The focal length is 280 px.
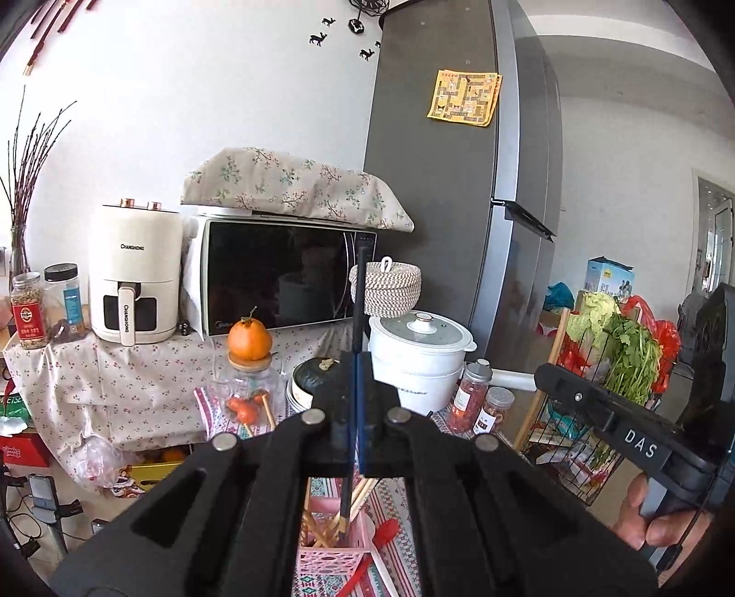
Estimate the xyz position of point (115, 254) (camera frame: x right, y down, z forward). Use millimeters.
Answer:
(-471, -68, 405)

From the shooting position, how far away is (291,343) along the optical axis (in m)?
0.72

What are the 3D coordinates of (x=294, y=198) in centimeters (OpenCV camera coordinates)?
(-12.6, -18.9, 55.8)

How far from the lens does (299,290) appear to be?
0.66 meters

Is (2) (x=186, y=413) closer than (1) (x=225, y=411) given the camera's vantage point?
No

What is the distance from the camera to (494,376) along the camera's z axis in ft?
1.86

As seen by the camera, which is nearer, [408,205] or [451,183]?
[451,183]

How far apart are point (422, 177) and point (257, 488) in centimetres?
92.2

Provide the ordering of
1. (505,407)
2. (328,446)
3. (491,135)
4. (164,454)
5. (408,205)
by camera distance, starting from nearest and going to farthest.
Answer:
(328,446) < (505,407) < (164,454) < (491,135) < (408,205)

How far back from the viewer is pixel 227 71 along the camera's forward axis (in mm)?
627

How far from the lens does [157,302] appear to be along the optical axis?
49.4cm

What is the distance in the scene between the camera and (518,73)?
0.54m

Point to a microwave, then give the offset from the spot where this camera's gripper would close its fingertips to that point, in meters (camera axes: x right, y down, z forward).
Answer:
(285, 275), offset (-0.156, -0.066, 0.493)

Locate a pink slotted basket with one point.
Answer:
(331, 557)

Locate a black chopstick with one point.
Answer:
[359,299]

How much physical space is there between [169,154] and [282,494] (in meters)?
0.87

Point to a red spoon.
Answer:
(383, 535)

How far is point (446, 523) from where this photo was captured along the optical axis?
41mm

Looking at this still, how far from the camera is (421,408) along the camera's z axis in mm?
549

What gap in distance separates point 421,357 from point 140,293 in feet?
1.90

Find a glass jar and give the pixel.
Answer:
[250,386]

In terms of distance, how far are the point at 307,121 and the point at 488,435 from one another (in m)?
1.03
